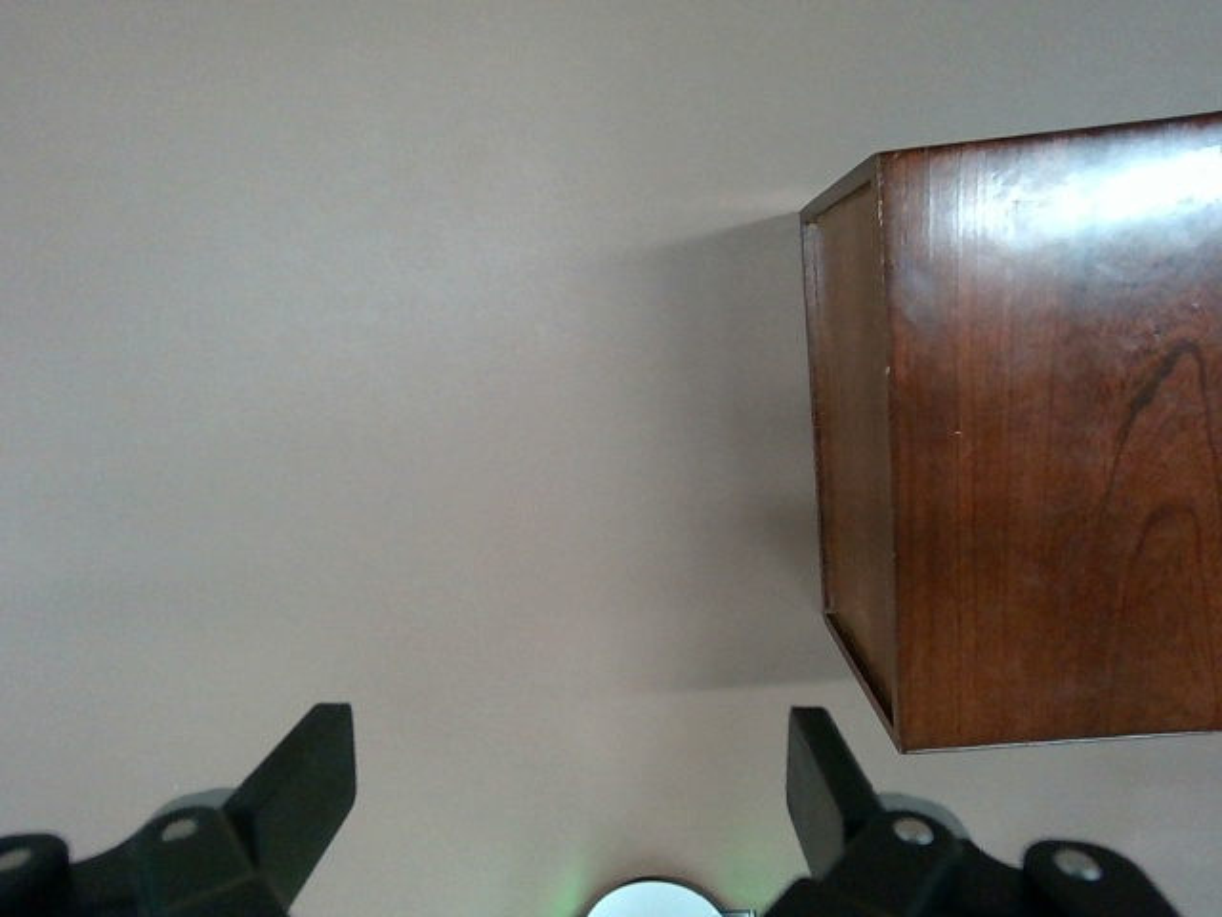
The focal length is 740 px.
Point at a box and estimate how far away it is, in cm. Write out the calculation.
Location: (1032, 423)
Edges: (1008, 139), (1046, 740)
Size in the image = sqrt((1046 - 1008)^2 + (740 - 139)^2) = 602 px
Actual size ≈ 33.8 cm
Distance = focal length * actual size / size in the image = 740 * 33.8 / 602 = 41.5 cm
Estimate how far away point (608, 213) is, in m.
0.593
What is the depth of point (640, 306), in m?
0.605
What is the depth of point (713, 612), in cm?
65.1
